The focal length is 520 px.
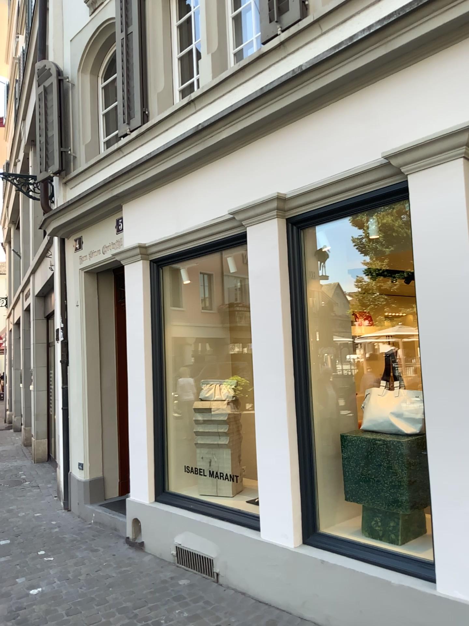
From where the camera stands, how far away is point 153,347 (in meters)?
4.77

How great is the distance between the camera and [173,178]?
14.7 feet

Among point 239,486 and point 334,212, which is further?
point 239,486

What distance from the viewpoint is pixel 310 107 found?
11.0 feet

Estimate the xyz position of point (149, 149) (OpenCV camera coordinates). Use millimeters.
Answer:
(-737, -1379, 4434)

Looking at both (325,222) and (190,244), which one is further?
(190,244)

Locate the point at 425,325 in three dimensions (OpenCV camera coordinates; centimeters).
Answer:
(100, 7, 275)

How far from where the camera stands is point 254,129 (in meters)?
3.72

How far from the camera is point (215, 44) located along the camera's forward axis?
439cm

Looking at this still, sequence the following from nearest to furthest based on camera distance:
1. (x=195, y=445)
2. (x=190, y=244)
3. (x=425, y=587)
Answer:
(x=425, y=587) < (x=190, y=244) < (x=195, y=445)

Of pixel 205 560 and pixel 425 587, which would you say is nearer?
pixel 425 587

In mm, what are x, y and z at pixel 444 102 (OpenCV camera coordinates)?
(1078, -1074, 2682)

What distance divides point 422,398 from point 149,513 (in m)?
2.71

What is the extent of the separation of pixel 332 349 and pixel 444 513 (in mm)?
1352

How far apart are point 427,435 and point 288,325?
117cm

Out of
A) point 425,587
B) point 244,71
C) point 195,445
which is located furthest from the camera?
point 195,445

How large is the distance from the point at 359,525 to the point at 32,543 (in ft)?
10.4

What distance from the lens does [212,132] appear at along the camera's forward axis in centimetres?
381

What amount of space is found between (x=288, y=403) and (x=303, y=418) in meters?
0.18

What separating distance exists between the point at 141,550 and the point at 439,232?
3651mm

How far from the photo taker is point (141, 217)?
4.83 metres

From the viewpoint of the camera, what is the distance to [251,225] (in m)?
3.74

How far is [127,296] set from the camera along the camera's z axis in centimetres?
496
